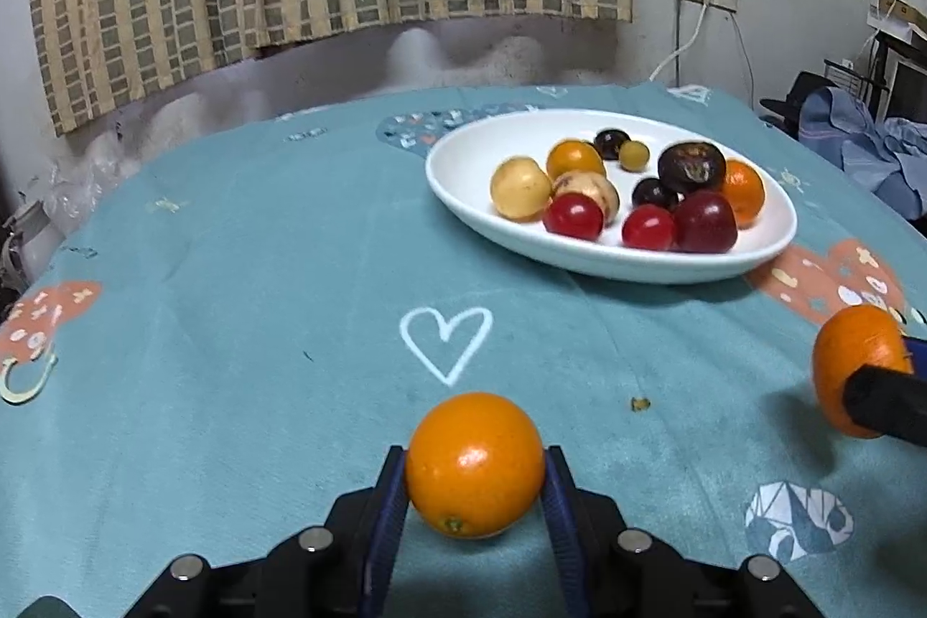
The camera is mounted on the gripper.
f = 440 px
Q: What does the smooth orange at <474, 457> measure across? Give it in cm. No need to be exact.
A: Roughly 4 centimeters
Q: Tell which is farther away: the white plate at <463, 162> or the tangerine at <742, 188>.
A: The white plate
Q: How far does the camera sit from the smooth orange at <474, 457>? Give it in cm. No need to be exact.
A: Roughly 10 centimeters
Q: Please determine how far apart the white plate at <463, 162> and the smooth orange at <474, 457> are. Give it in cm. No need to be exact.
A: Roughly 26 centimeters
